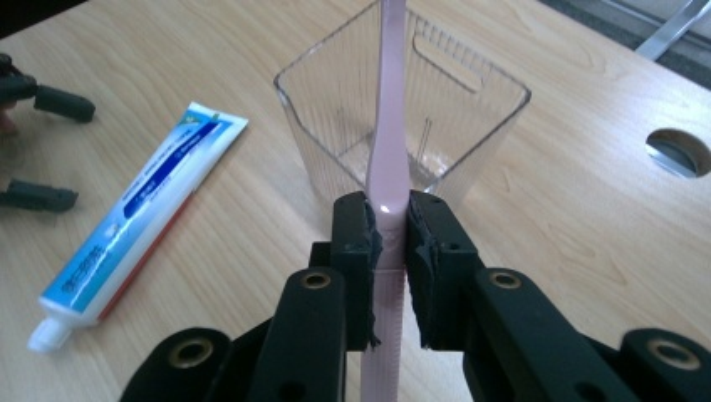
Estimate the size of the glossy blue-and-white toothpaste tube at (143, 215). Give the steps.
True span ≈ 20.8 cm
Edge pixels: (38, 350), (223, 114)
Apparent span = √((223 - 38)² + (350 - 114)²) = 300 px
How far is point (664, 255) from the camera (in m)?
0.26
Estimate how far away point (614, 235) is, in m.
0.27
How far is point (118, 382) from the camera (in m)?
0.23
